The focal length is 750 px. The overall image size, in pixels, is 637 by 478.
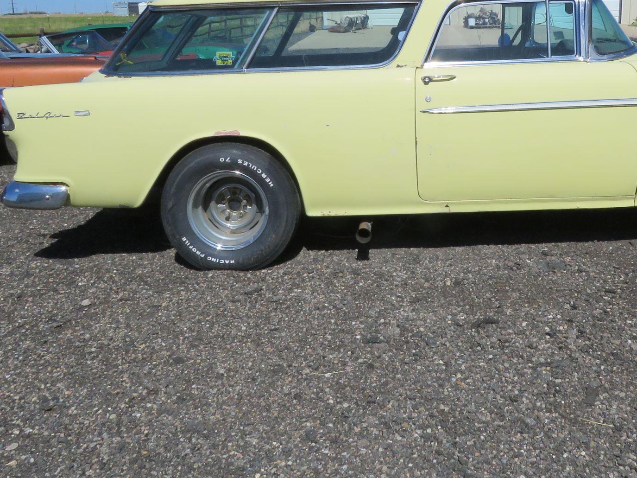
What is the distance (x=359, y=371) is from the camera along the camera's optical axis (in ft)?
10.5

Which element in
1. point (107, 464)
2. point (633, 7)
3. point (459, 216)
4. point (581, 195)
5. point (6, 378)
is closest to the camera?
point (107, 464)

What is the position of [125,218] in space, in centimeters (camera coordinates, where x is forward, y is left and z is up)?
(564, 137, 16)

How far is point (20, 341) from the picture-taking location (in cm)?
373

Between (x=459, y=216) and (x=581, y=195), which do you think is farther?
(x=459, y=216)

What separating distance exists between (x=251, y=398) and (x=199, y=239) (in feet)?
4.90

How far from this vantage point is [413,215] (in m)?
5.33

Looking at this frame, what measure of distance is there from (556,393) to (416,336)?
0.74 m

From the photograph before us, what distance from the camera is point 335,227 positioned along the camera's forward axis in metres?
5.07

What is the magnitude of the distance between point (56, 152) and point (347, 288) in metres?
1.75

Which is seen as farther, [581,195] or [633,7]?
[633,7]

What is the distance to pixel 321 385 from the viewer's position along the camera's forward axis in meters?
3.12

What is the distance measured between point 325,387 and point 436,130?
1588 millimetres

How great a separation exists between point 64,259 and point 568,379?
10.4 feet

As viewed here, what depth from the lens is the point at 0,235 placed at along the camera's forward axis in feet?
17.9

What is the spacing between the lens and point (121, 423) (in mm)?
2981

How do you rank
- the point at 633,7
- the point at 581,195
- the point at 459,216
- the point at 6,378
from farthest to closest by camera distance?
the point at 633,7
the point at 459,216
the point at 581,195
the point at 6,378

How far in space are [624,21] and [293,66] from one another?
1766cm

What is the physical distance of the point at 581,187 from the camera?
4.03 m

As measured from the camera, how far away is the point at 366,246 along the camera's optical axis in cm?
466

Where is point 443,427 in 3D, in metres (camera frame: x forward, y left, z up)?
(2.77, -0.46, -0.68)

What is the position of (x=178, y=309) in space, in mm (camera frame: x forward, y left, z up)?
(3950, 692, -346)

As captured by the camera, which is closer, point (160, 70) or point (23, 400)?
point (23, 400)
